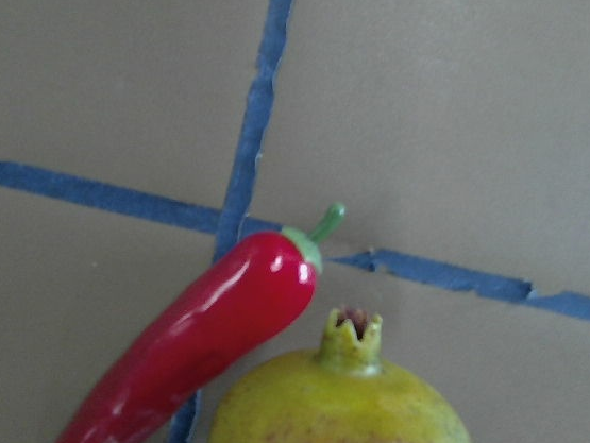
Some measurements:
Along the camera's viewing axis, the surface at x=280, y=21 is 0.197 m out.
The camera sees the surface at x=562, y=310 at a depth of 0.206 m.
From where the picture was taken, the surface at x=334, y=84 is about 0.198 m away.
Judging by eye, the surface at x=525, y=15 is 0.209 m from the camera.
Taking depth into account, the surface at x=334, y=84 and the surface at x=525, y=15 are 0.088 m apart.
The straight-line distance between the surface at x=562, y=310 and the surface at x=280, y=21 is 0.166 m.
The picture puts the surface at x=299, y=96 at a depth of 0.196 m.
